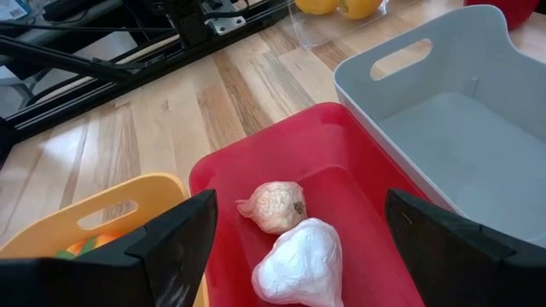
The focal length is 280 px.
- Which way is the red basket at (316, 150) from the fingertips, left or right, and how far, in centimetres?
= right 2.3
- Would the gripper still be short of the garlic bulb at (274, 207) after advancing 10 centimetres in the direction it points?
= No.
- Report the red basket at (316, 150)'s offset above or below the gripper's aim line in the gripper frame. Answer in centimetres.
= down 2.4
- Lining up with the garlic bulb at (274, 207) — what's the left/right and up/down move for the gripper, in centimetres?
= left 1.2 / down 4.9
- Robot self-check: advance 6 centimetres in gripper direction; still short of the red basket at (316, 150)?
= Yes.
